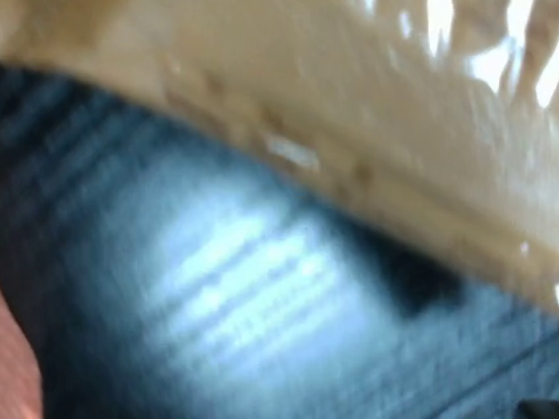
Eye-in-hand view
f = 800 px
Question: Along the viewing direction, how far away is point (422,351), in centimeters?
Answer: 13.9 cm

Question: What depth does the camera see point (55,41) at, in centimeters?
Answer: 9.1 cm

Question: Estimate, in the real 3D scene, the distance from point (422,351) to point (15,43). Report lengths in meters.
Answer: 0.085 m

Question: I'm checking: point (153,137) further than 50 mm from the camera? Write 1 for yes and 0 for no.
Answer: 1

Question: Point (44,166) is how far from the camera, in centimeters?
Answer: 10.7 cm

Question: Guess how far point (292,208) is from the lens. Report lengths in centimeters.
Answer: 11.9 cm

